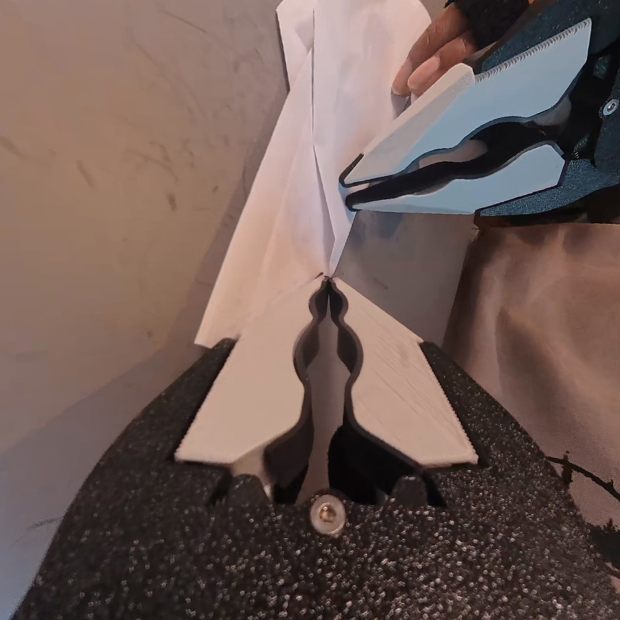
Operator: Range to the point at (507, 384)?
Robot: Approx. 25.7 cm
Operator: Range to the point at (355, 219)?
Robot: Approx. 17.2 cm
Operator: Range to the point at (26, 443)?
Robot: Approx. 8.3 cm
Operator: Range to the point at (71, 108)?
Robot: Approx. 8.3 cm
Operator: Range to the point at (543, 320)?
Robot: Approx. 26.1 cm
